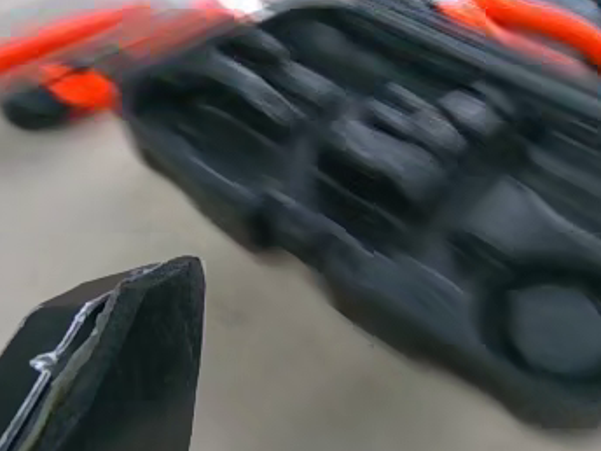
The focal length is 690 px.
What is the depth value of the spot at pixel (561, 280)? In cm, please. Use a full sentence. The distance from the camera to the spot at pixel (561, 280) is 22.6 cm.
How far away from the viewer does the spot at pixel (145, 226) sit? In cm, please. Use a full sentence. The spot at pixel (145, 226) appears at a camera distance of 28.1 cm.
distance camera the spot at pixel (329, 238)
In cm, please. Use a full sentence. The distance between the lens and the spot at pixel (329, 238) is 24.2 cm.
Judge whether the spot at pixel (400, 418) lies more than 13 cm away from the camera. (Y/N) Y
